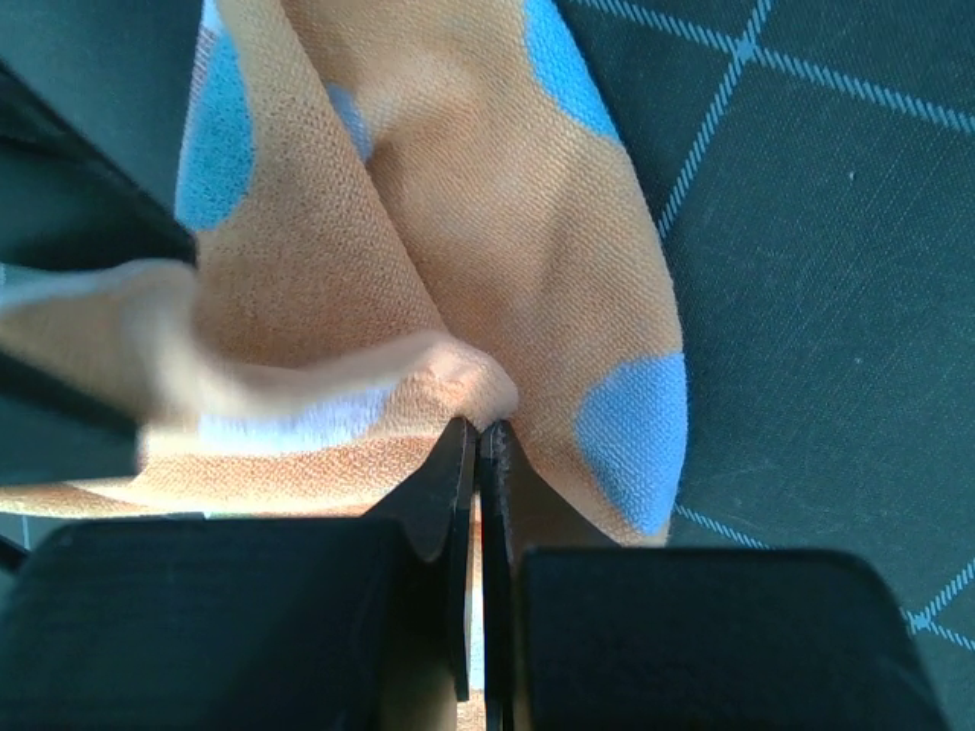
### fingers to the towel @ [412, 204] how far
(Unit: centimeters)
6.0 cm

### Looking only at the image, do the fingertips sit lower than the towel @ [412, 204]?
yes

